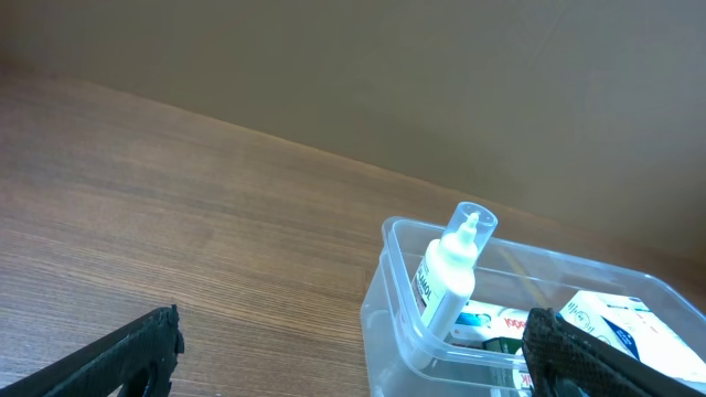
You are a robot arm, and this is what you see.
Could you estimate how much farther point (305, 139) is from the camera than the container at (388, 314)?
A. 66cm B. 20cm C. 121cm D. 36cm
D
Point (96, 212) or point (522, 214), which one's closer?
A. point (522, 214) B. point (96, 212)
B
Depth reading at point (92, 136)?
A. 22cm B. 86cm C. 44cm D. 168cm
C
Determine whether point (298, 261) or point (384, 119) is closer to the camera.
A. point (298, 261) B. point (384, 119)
A
what's the real distance the container at (388, 314) to point (92, 136)
A. 23cm B. 12cm C. 43cm D. 79cm
C
Give me the direct distance from point (384, 119) to point (522, 214).
A. 32cm B. 53cm
A
